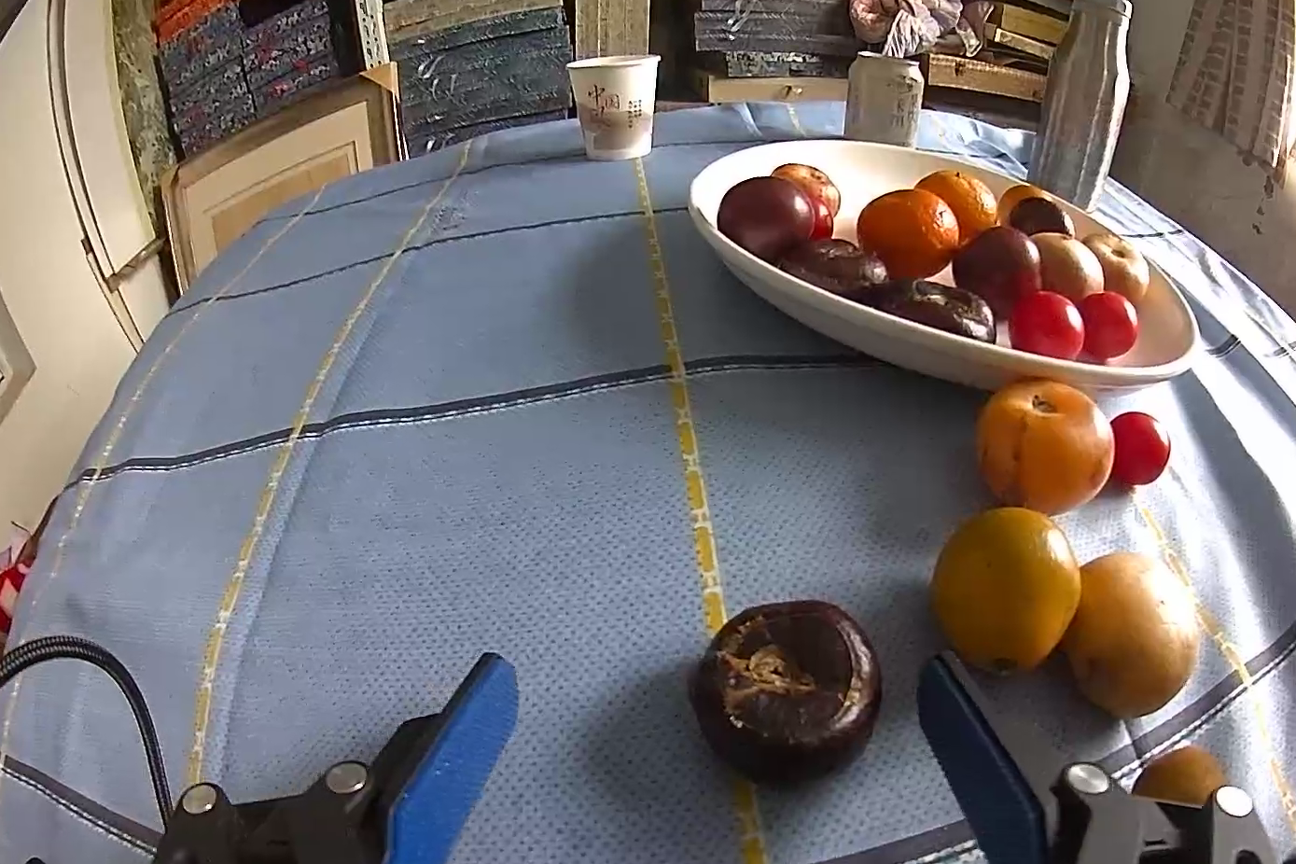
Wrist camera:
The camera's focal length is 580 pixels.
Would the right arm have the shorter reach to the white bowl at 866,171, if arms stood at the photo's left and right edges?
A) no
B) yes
B
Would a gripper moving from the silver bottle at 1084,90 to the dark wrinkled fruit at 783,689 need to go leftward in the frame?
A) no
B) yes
B
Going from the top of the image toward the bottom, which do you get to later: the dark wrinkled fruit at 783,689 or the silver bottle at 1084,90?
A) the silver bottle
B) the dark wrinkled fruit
B
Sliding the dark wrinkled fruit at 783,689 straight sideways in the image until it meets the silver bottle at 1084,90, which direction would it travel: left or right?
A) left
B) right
B
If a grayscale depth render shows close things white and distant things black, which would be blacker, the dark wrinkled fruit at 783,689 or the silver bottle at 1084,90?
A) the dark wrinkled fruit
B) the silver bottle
B
